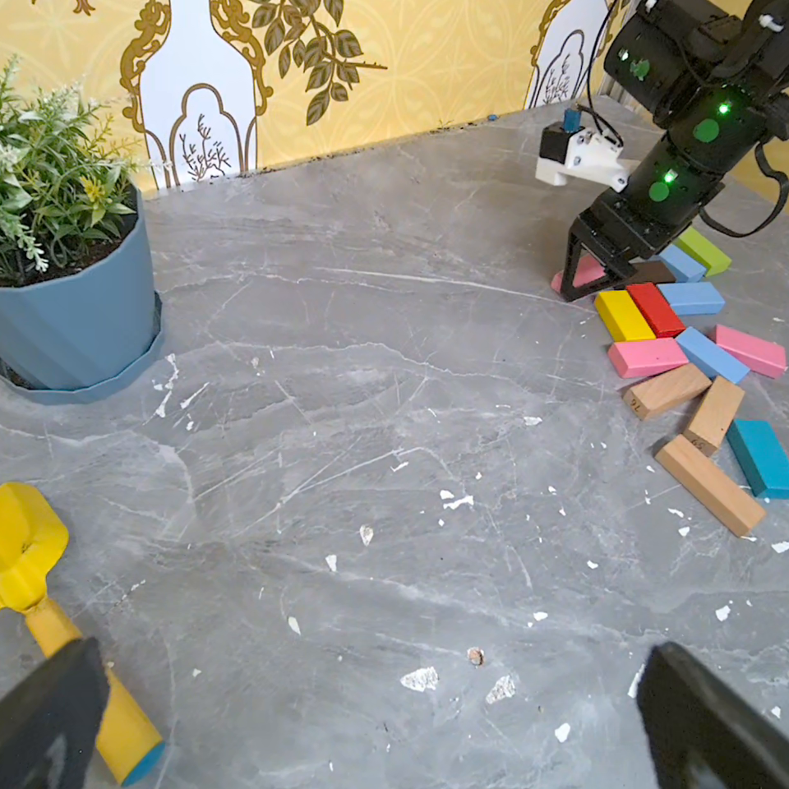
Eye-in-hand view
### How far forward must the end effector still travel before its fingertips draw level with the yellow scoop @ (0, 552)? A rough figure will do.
Approximately 18 cm.

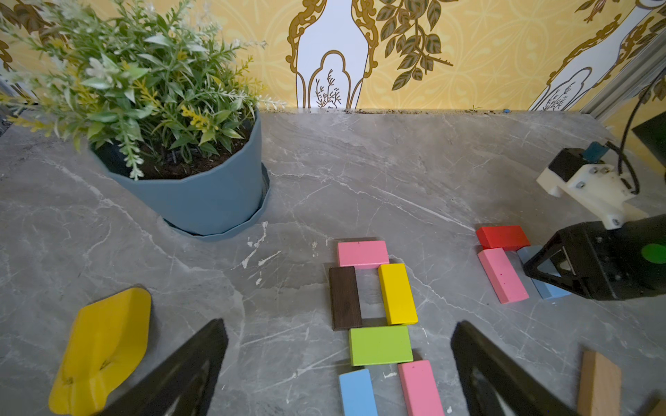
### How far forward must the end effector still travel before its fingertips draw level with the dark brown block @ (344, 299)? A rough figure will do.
Approximately 11 cm.

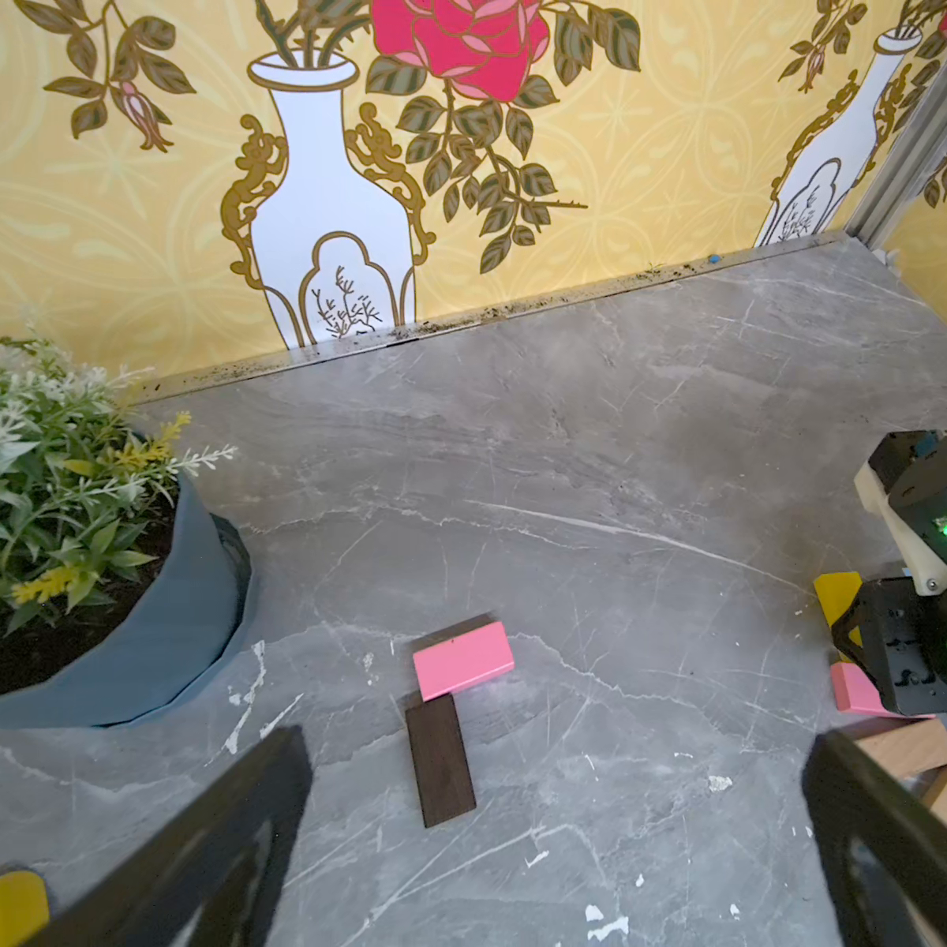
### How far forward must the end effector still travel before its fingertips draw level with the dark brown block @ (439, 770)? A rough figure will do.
Approximately 13 cm.

